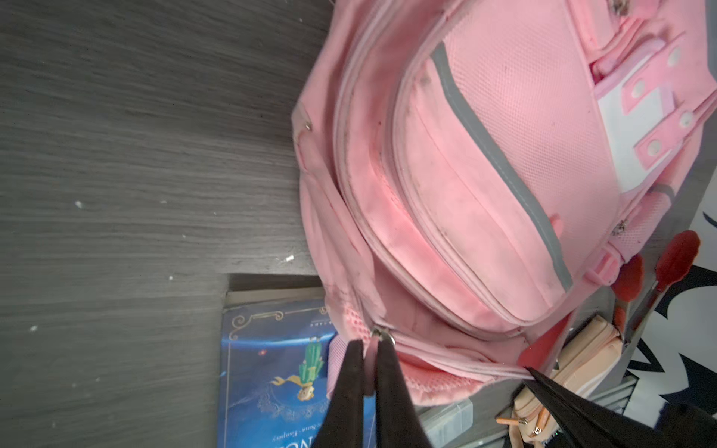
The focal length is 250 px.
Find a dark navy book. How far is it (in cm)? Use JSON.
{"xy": [277, 335], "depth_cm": 17.8}
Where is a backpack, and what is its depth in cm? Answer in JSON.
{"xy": [499, 126], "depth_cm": 14.6}
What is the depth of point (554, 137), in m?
0.17
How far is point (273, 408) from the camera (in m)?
0.19
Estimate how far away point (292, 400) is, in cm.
20.0
